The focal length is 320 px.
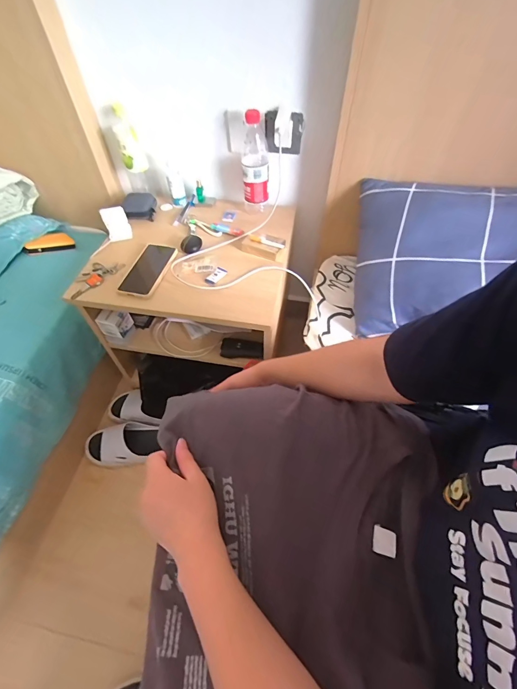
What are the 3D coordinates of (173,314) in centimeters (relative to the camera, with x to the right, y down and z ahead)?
(-17.2, -6.2, 65.2)

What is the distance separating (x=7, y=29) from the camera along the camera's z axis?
2.030ft

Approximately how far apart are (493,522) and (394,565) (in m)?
0.137

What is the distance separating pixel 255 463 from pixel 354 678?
20.2 centimetres

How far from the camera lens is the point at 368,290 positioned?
689mm

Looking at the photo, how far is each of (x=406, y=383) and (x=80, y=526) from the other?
0.901 m

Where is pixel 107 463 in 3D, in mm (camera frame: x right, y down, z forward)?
(-423, 332, 895)

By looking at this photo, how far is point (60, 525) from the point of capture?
2.703 feet

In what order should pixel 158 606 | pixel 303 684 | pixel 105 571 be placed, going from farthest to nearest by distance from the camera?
pixel 105 571, pixel 158 606, pixel 303 684

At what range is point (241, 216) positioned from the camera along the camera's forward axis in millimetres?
848

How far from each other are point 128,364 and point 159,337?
206 millimetres

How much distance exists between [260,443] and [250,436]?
1.5 cm

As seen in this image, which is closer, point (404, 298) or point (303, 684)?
point (303, 684)

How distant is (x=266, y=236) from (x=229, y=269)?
0.134 metres

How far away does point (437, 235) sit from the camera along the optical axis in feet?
2.140

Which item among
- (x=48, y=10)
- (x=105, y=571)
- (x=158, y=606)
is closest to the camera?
(x=158, y=606)

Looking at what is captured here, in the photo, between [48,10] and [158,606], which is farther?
[48,10]

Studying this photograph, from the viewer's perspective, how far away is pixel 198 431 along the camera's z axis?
0.398 m

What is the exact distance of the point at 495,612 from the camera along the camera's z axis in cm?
23.8

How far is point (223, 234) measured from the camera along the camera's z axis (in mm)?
794

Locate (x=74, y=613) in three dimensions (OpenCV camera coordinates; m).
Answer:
(-0.414, 0.602, 0.714)

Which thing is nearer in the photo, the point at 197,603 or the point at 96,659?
the point at 197,603

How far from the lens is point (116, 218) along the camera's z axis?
769 mm
